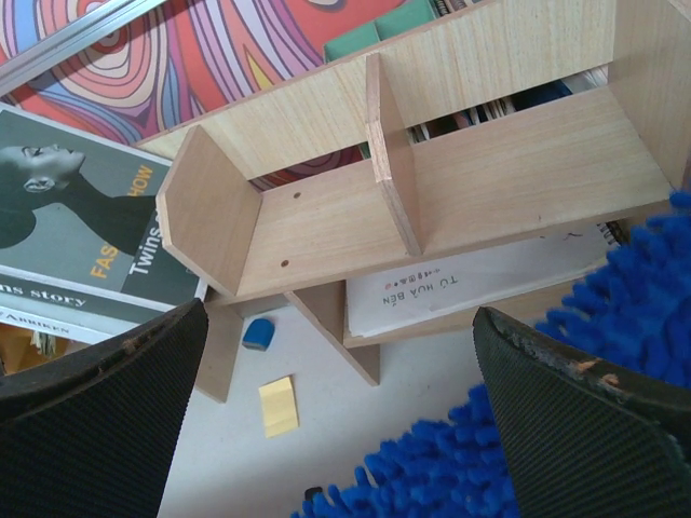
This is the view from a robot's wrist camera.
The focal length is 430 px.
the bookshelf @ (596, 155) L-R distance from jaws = right: 20 centimeters
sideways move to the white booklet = right: 6 centimeters
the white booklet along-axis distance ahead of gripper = 19 centimeters
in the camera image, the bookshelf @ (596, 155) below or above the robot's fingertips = above
